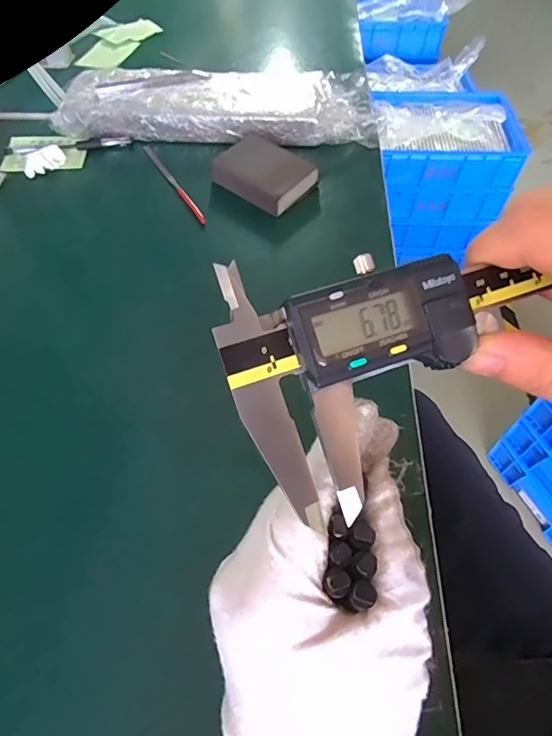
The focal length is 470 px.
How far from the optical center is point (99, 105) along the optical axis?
0.535 metres

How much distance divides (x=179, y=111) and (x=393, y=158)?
717 mm

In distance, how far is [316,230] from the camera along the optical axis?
47.2cm

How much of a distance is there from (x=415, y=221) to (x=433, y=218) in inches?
1.83

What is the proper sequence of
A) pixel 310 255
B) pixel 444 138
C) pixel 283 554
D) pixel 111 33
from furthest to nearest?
1. pixel 444 138
2. pixel 111 33
3. pixel 310 255
4. pixel 283 554

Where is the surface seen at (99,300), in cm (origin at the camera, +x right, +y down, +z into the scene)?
(-21.6, -8.3, 57.8)

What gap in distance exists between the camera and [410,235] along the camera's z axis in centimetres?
129.0

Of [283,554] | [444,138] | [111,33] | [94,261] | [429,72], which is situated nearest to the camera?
[283,554]

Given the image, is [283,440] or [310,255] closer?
[283,440]

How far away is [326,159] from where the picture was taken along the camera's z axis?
53.3 cm

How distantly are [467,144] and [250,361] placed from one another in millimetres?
1207

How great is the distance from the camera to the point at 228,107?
0.538 m

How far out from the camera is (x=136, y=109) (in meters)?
0.531

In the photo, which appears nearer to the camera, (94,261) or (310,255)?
(310,255)

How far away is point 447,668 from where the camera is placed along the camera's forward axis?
272 mm

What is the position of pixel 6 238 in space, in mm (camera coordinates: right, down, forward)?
(-300, -144, 524)

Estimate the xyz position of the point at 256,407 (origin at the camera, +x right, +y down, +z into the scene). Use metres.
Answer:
(-0.006, 0.012, 0.141)

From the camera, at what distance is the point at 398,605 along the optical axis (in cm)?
14.4

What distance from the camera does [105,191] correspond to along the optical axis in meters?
0.554

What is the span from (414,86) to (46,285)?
1230 millimetres

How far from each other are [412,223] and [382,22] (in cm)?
67.9

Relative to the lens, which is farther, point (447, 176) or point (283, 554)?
point (447, 176)

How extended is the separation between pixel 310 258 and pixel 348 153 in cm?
17.7
